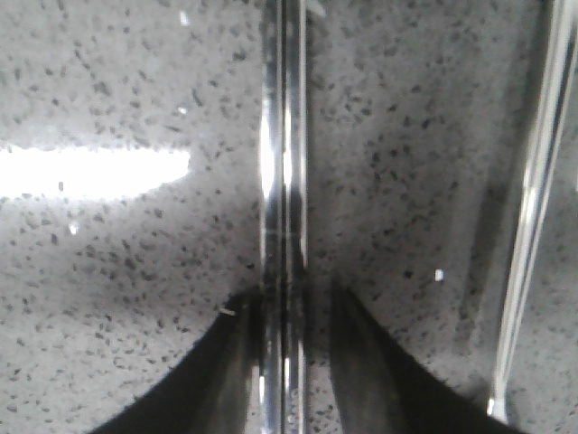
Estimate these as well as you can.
Question: The point at (348, 39) vs the point at (546, 259), which is nearer the lens?
Answer: The point at (348, 39).

Question: When you look at this picture and think about how far things are from the camera, which would you say is nearer, the point at (555, 216) or the point at (424, 388)?
Answer: The point at (424, 388).

Question: the depth at the point at (188, 133)? Report lengths in cm. Say it as you would aloud.
Answer: Eleven centimetres.

Question: Tell me the distance from the viewpoint to the point at (88, 358). Report lengths in cm. Say it as you would aloud.
Answer: Twelve centimetres.

